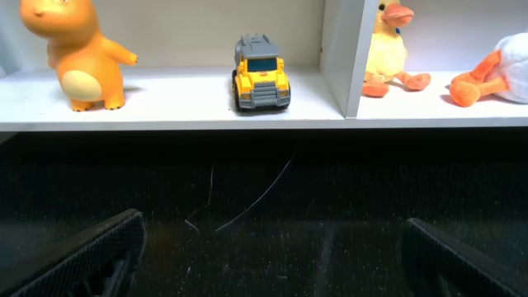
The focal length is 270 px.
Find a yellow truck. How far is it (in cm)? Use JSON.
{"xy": [261, 82], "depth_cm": 28.6}
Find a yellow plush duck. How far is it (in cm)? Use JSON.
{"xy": [388, 54], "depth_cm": 32.9}
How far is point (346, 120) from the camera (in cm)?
29.2
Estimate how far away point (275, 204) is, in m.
0.316
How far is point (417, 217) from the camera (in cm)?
29.2
